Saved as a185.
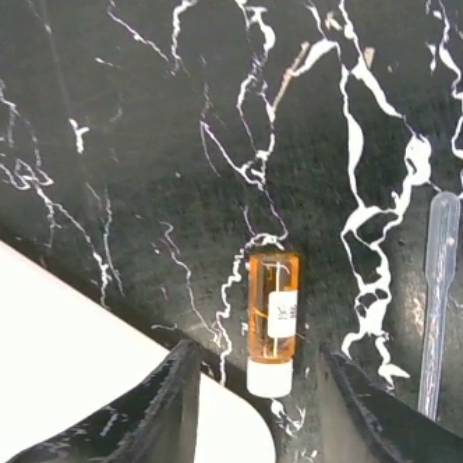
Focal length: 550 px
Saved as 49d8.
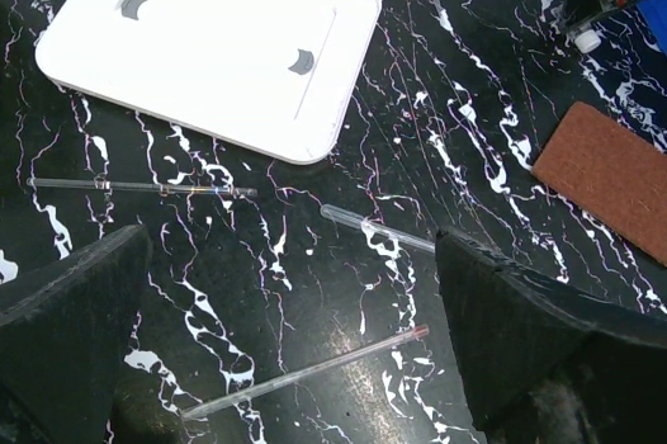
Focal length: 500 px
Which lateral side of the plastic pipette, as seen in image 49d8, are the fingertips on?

right

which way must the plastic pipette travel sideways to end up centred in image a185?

left

